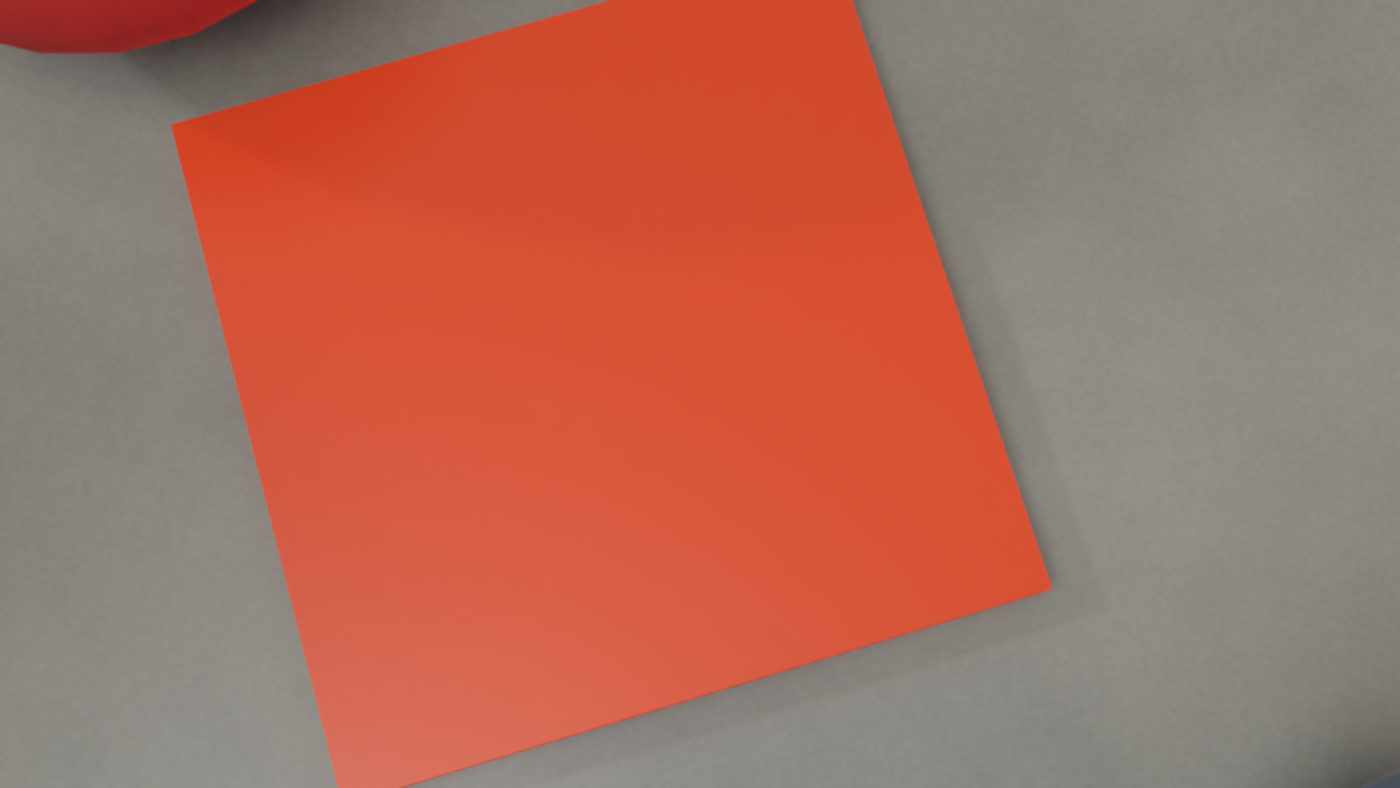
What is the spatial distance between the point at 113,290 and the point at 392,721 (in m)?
0.07

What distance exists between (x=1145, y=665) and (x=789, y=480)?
0.05m

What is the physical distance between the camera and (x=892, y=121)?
21.5cm

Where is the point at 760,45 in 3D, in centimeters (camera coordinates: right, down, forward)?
(0.8, -4.4, 21.7)

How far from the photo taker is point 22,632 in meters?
0.21

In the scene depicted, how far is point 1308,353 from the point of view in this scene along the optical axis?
21.3 centimetres

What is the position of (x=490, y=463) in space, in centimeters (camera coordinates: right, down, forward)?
(-2.5, 0.8, 20.7)

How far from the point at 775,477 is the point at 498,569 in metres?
0.04

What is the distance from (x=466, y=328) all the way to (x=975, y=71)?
73 millimetres

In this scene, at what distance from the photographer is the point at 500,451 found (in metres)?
0.21

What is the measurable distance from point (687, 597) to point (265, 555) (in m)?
0.05

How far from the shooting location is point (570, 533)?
0.20 meters

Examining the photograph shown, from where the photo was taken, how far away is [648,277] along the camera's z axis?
211 millimetres

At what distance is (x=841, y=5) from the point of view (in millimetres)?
218

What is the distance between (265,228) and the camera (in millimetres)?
213

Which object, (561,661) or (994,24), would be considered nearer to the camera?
(561,661)

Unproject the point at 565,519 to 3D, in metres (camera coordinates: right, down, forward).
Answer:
(-0.016, 0.015, 0.205)

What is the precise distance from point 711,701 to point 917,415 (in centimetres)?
4.2

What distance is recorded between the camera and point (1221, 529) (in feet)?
0.69
